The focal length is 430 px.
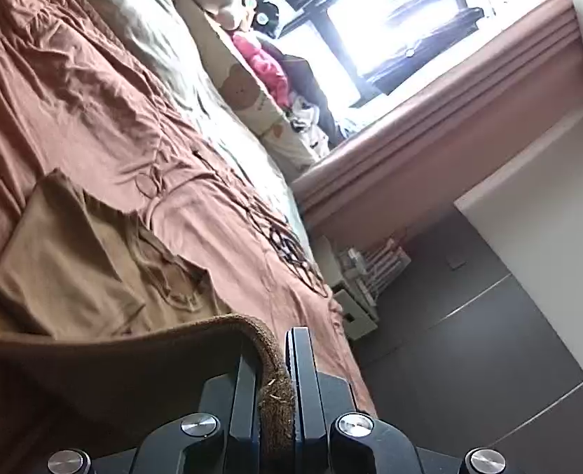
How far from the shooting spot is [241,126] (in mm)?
1817

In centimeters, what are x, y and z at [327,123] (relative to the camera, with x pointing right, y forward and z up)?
(20.3, 232.8, 62.4)

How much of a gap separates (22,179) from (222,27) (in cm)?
154.8

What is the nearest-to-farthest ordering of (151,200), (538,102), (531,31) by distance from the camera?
1. (151,200)
2. (531,31)
3. (538,102)

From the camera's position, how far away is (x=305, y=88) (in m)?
2.186

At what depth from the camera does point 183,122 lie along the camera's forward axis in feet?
3.722

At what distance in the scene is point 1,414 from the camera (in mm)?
263

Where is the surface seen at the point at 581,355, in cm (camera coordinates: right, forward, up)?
(130.3, 156.1, -53.2)

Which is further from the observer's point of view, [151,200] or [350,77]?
[350,77]

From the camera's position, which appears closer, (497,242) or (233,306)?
(233,306)

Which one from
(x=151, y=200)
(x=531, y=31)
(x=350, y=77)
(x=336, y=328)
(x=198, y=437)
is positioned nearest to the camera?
(x=198, y=437)

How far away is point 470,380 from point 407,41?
1927 millimetres

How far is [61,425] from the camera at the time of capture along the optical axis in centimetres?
29.7

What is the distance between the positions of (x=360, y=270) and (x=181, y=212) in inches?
54.99

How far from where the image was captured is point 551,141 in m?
2.356

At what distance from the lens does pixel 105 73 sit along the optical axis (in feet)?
2.629

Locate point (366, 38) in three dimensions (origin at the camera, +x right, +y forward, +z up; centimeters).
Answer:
(48.2, 248.4, 124.3)

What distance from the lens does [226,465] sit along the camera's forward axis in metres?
0.074

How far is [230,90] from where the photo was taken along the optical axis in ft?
6.214

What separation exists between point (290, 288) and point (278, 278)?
42 millimetres

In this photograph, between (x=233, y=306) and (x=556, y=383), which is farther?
(x=556, y=383)

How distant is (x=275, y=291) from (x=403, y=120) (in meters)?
1.345

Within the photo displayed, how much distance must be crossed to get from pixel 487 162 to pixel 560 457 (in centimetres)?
164.8
